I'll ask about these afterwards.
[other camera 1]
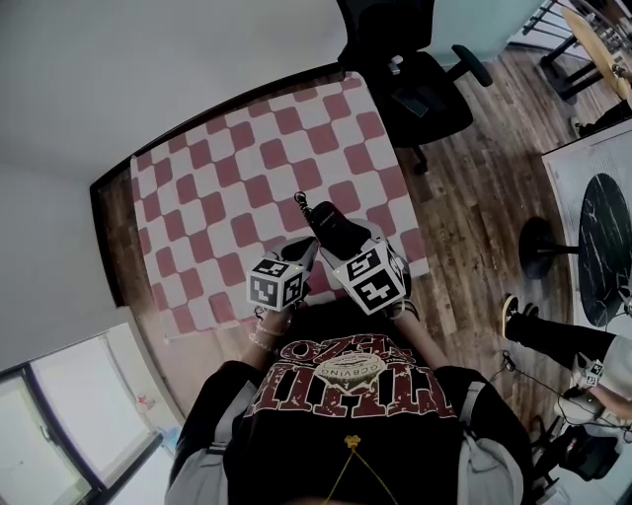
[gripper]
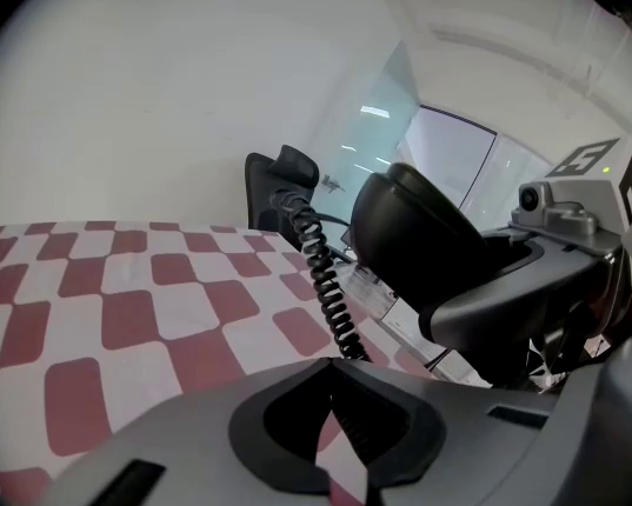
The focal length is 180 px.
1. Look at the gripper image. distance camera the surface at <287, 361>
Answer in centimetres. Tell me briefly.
Depth: 19.2 cm.
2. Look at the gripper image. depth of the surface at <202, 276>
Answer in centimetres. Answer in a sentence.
I'd estimate 25.8 cm.
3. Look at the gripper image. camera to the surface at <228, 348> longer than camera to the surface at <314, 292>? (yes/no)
no
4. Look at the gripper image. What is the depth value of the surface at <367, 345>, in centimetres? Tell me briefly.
Around 27.3 cm.
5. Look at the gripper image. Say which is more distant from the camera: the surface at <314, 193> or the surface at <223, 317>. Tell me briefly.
the surface at <314, 193>
